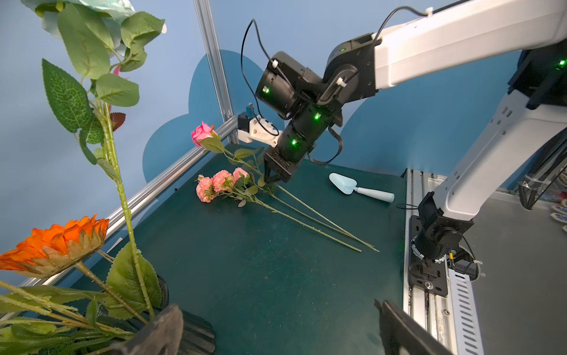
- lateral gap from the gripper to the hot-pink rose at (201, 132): left 16.5 cm
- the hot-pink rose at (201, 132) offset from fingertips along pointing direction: 36.7 cm
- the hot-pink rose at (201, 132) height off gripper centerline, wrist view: up 0.4 cm
